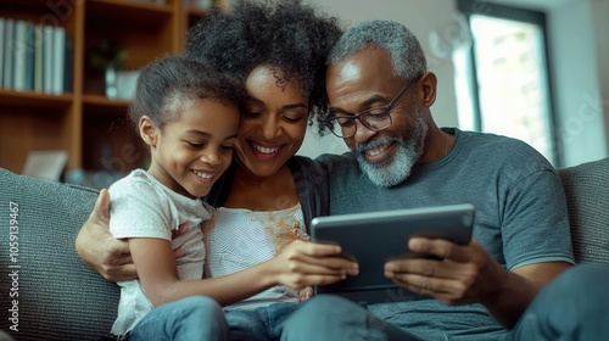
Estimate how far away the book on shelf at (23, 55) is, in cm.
261.3
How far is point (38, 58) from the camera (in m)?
2.631
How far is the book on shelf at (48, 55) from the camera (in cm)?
263.9
